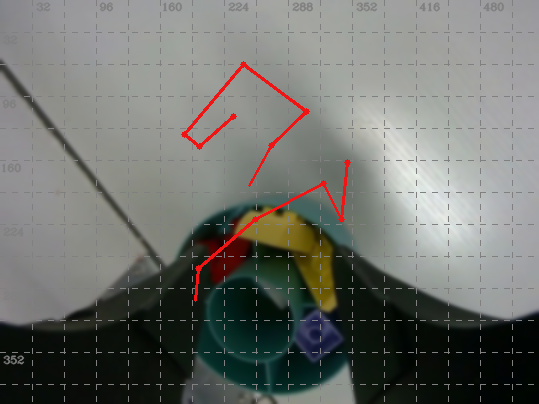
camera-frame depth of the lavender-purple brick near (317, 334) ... 25.9 cm.
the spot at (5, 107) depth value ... 38.1 cm.
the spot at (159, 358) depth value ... 8.6 cm.
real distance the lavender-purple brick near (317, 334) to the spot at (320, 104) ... 19.8 cm.
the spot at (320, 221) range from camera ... 23.1 cm.
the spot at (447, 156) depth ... 28.2 cm.
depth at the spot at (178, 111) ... 33.5 cm.
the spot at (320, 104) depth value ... 30.1 cm.
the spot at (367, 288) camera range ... 9.5 cm.
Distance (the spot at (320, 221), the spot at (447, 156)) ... 13.7 cm.
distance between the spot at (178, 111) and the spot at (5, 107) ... 22.2 cm.
